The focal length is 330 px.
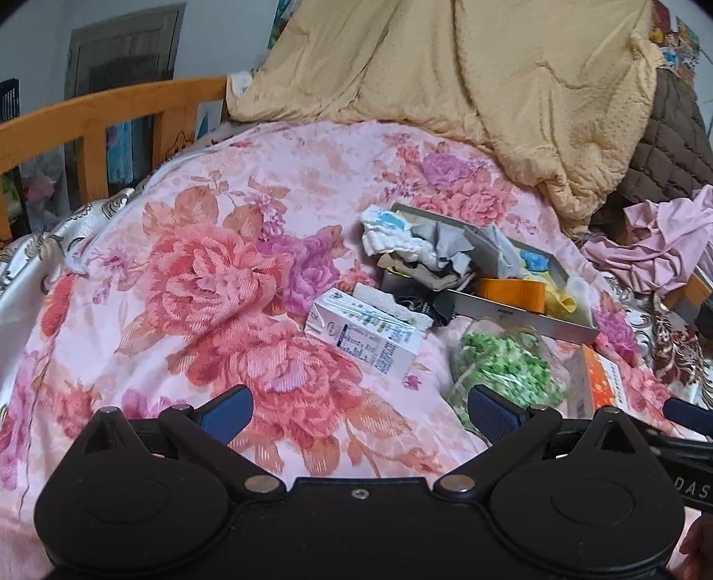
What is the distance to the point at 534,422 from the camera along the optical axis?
0.273ft

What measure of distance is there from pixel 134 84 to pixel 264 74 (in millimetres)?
1055

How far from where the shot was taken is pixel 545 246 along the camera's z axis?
0.671 m

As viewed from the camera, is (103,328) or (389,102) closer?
(103,328)

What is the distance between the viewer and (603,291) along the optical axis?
0.513 m

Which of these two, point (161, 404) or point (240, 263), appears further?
point (240, 263)

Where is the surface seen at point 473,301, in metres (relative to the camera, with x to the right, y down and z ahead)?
(0.141, -0.008, 0.404)

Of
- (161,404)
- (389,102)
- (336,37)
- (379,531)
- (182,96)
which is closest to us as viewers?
(379,531)

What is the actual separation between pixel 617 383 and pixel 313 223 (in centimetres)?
46.2

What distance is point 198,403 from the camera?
0.665 ft

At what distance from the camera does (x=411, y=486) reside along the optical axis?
60 mm

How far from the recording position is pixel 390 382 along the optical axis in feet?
0.955

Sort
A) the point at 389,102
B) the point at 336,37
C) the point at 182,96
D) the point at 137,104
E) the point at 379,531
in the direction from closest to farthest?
the point at 379,531 < the point at 137,104 < the point at 182,96 < the point at 389,102 < the point at 336,37

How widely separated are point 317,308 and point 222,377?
0.121 meters

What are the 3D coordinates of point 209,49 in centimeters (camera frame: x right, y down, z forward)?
(-63.8, -109.1, 98.0)

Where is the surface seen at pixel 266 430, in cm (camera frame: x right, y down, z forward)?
(-6.3, 8.2, 20.7)

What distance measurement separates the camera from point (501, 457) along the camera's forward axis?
0.225ft

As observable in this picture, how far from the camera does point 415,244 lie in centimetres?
42.8

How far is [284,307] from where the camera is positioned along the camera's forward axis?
334 millimetres

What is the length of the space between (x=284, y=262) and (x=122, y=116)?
367 millimetres

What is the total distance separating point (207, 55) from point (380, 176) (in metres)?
1.118

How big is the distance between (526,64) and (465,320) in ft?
3.147

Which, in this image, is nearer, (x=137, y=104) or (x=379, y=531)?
(x=379, y=531)
